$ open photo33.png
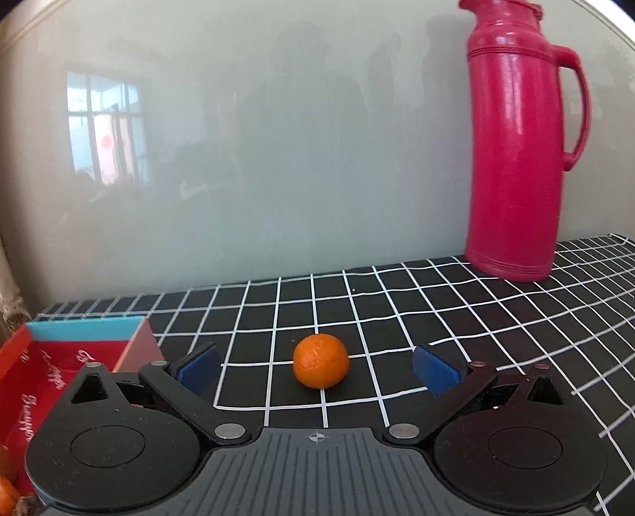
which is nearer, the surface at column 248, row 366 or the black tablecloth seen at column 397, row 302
surface at column 248, row 366

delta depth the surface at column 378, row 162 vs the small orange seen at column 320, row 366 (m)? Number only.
0.160

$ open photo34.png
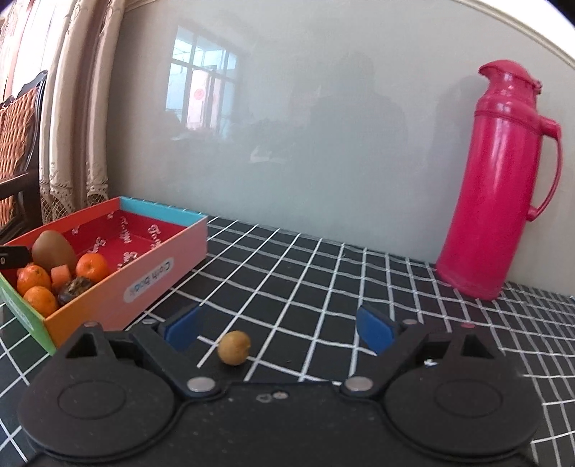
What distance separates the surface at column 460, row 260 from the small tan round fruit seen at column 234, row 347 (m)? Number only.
0.350

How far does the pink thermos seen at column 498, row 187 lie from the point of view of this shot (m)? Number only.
0.281

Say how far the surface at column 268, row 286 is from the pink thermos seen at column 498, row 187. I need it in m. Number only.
0.349

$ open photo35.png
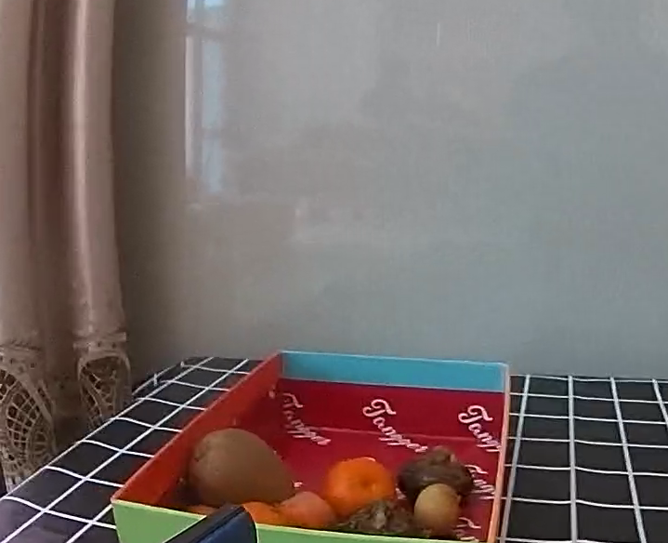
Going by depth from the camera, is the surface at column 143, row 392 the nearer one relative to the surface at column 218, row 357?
Yes.

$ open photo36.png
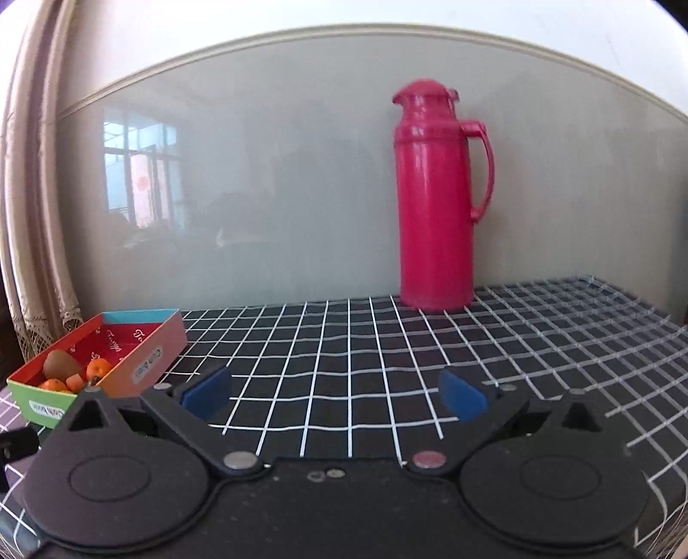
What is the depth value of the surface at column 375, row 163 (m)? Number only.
0.552

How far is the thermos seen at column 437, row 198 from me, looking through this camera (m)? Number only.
0.461

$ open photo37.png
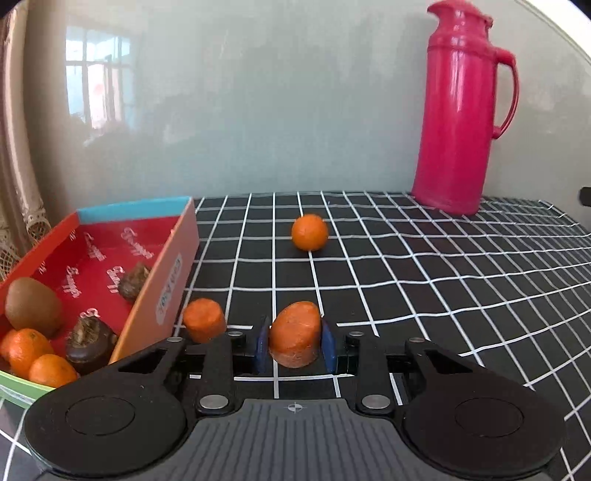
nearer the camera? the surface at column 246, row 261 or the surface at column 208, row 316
surface at column 208, row 316

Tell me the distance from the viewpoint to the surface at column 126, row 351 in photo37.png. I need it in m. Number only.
0.115

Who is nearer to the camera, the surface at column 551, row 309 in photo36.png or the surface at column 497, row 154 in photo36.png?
surface at column 551, row 309 in photo36.png

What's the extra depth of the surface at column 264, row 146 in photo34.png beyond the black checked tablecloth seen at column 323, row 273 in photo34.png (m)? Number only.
0.118

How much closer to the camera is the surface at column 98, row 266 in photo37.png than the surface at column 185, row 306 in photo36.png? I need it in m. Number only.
0.372

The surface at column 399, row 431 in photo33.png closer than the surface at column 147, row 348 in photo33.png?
Yes.

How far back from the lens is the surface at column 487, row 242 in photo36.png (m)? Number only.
0.587

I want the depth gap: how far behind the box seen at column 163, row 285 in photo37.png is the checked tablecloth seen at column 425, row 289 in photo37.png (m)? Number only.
0.063

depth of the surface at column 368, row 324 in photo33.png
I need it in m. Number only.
0.265

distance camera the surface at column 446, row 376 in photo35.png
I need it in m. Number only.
0.469

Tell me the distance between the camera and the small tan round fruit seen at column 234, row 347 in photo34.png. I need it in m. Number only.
0.187

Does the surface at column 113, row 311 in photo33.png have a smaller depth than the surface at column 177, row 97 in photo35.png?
Yes.

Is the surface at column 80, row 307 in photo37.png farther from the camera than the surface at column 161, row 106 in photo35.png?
No.

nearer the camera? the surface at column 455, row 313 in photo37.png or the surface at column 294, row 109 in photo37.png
surface at column 455, row 313 in photo37.png

